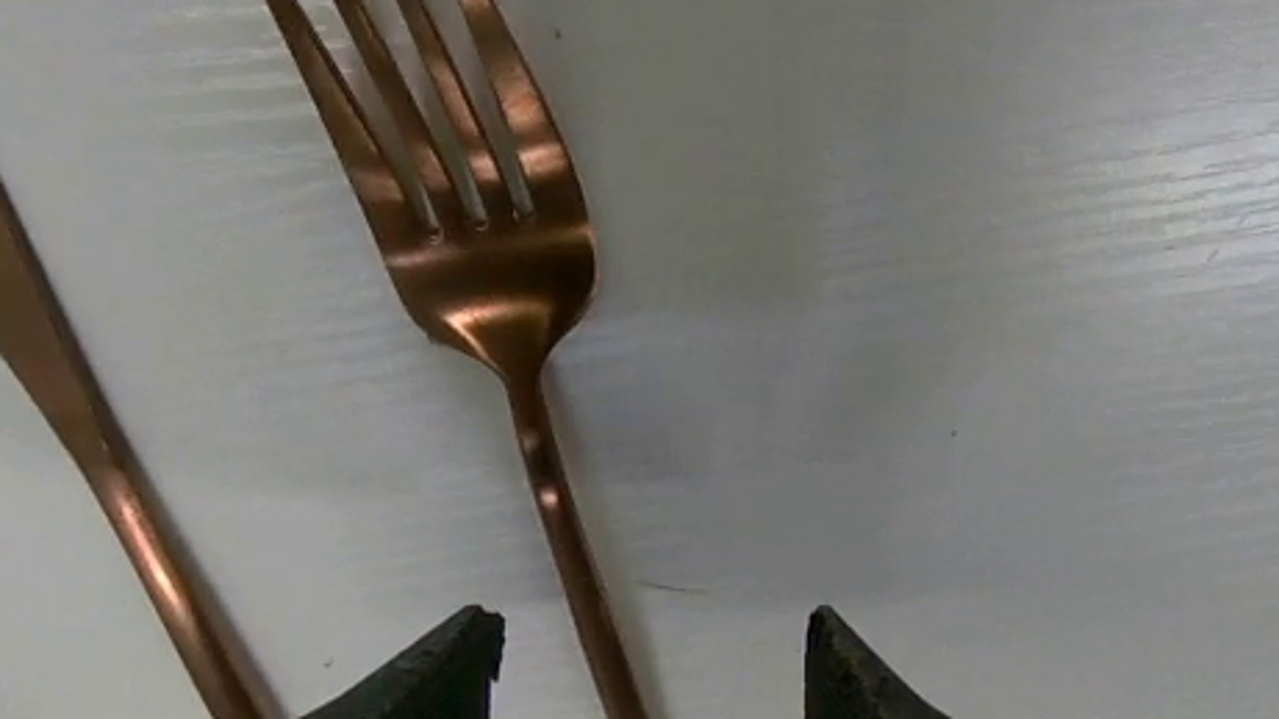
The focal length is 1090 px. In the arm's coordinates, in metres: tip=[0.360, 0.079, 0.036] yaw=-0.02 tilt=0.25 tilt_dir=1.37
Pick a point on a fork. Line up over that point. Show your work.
Fork: pixel (484, 231)
Where the gripper would land: (639, 518)
Offset right in the image ≈ -0.018 m
Offset up in the image ≈ 0.050 m
Image right, in the arm's axes = (cos(yaw), sin(yaw)) = (cos(-0.02), sin(-0.02)) = (1.000, -0.020)
Image up, in the arm's axes = (-sin(yaw), cos(yaw)) = (0.020, 1.000)
Move = offset right × image right + offset up × image up = -0.018 × (1.000, -0.020) + 0.050 × (0.020, 1.000) = (-0.017, 0.050) m
Target = tip + move = (0.360, 0.079) + (-0.017, 0.050) = (0.343, 0.129) m
Distance to move = √((-0.017)² + 0.050²) = 0.053 m
Lined up before moving (within 0.02 m)? 0.053 ≥ 0.02, so no
